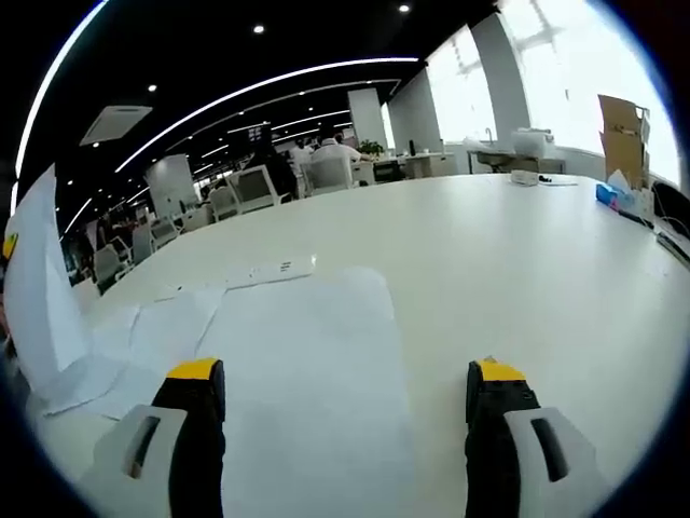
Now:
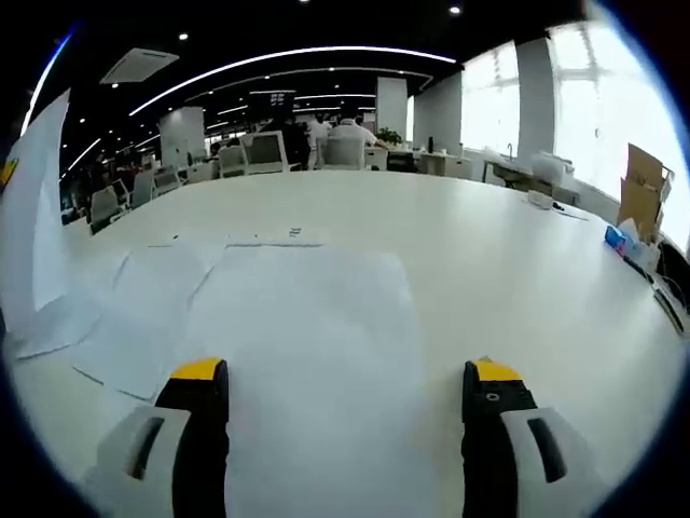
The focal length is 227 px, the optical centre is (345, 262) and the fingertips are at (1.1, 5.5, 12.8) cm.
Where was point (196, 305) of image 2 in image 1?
[203, 350]
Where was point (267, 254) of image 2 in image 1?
[263, 291]
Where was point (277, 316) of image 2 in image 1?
[275, 346]
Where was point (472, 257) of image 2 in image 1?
[463, 253]
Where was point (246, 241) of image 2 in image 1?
[243, 282]
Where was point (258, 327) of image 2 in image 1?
[259, 358]
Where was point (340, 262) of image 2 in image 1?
[328, 287]
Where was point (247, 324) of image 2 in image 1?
[249, 357]
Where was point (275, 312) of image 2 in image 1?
[273, 342]
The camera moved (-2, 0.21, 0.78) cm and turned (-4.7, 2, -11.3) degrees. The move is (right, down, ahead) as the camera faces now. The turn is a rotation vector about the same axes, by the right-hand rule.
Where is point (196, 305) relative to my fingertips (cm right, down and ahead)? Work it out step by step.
Match in image 1: (203, 350)
Lens distortion: too large to triangulate
Depth by eye ≈ 15.6 cm
Right of the camera ≈ -12.3 cm
Down from the camera ≈ 3.6 cm
From the fingertips = (right, down, depth) - fingertips = (-12.3, 3.6, 15.6) - (1.1, 5.5, 12.8) = (-13.4, -1.9, 2.8) cm
Would the fingertips close on that exact spot? no
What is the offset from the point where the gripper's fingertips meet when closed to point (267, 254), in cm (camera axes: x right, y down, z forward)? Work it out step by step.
Match in image 1: (263, 291)
Lens distortion: too large to triangulate
Depth by eye ≈ 23.2 cm
Right of the camera ≈ -8.3 cm
Down from the camera ≈ -0.9 cm
From the fingertips = (right, down, depth) - fingertips = (-8.3, -0.9, 23.2) - (1.1, 5.5, 12.8) = (-9.4, -6.4, 10.4) cm
Would the fingertips close on that exact spot? no
